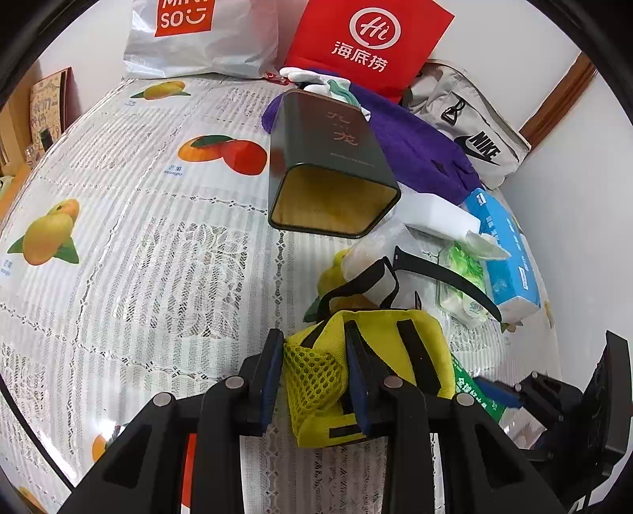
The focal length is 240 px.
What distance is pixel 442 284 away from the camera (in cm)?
19.5

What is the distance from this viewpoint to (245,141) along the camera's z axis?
0.675ft

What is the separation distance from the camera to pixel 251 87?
0.268m

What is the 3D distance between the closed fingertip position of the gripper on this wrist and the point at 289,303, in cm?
3.0

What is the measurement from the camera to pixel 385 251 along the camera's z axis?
20.2 centimetres

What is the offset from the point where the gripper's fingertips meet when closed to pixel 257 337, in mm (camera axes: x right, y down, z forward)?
(-31, 1, 2)

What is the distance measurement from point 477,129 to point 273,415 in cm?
55.7

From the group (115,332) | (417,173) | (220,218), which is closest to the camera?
(115,332)

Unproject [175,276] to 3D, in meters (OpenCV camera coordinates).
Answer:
(-0.083, 0.001, 0.131)

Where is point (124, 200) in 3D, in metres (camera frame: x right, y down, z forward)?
(-0.142, -0.056, 0.136)

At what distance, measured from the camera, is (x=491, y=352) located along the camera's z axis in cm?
19.9

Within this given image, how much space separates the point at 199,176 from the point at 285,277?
0.110 meters

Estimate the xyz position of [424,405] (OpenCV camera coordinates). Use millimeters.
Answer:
(36, 42, 64)

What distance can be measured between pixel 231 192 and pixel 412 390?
174mm

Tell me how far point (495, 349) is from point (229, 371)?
262 millimetres

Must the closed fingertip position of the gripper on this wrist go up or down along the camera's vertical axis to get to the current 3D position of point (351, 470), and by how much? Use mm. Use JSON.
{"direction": "down", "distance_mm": 85}

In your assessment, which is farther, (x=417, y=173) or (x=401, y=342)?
(x=417, y=173)

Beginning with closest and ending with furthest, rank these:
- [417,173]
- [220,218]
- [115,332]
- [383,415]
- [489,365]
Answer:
[383,415] → [115,332] → [220,218] → [489,365] → [417,173]

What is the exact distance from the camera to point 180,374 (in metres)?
0.108

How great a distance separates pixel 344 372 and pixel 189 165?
192mm

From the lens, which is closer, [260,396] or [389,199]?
[260,396]

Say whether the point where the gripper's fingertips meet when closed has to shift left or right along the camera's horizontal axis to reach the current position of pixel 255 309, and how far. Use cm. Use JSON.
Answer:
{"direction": "left", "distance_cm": 3.4}

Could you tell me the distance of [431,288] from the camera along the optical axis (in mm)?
204

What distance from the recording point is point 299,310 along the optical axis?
15.0 cm

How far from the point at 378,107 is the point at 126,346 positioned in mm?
471

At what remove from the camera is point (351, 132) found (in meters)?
0.157

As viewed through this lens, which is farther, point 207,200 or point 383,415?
point 207,200
